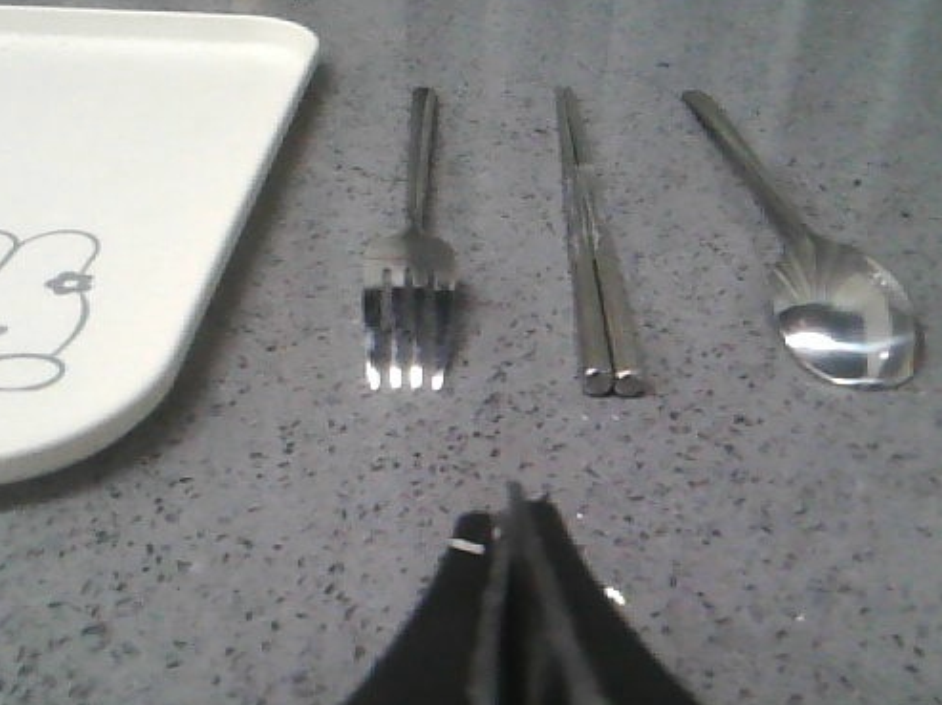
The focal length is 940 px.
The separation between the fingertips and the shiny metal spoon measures 15.7cm.
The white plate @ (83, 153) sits 31.0cm from the camera.
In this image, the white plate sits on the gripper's left.
